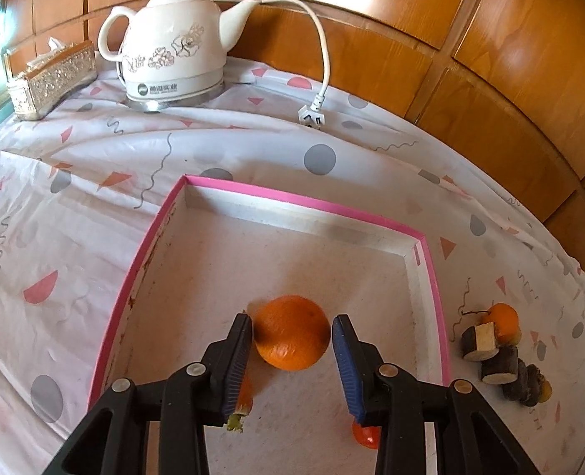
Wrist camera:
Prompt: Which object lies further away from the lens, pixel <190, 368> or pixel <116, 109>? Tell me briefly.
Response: Pixel <116, 109>, by depth.

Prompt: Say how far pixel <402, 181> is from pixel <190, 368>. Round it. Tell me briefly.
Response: Approximately 26 centimetres.

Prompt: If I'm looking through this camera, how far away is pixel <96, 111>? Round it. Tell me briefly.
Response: About 25 centimetres.

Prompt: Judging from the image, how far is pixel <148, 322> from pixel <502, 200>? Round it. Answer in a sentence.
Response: That's roughly 50 centimetres.

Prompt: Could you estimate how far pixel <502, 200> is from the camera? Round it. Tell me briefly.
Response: Roughly 33 centimetres from the viewpoint.

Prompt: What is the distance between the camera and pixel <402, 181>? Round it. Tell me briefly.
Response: Roughly 26 centimetres.

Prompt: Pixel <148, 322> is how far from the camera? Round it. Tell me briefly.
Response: Somewhere near 13 centimetres.

